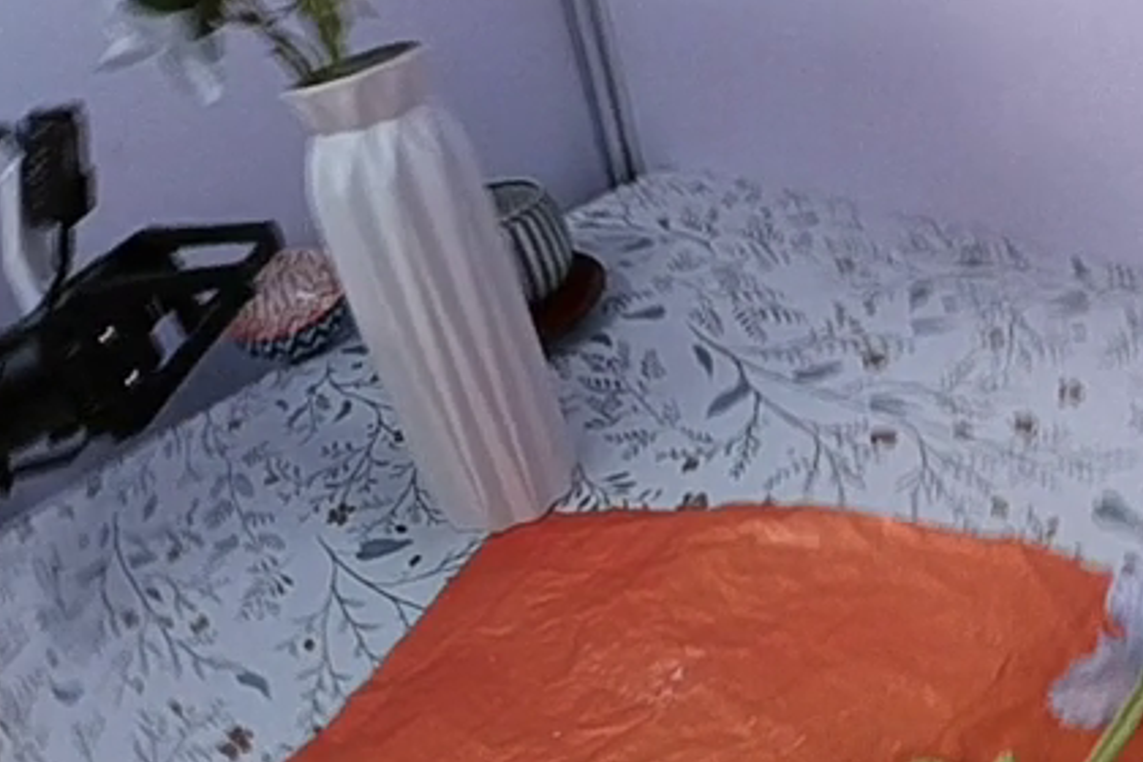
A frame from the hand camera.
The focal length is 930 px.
Measured across, the vase at (404, 216) comes to 8 cm.
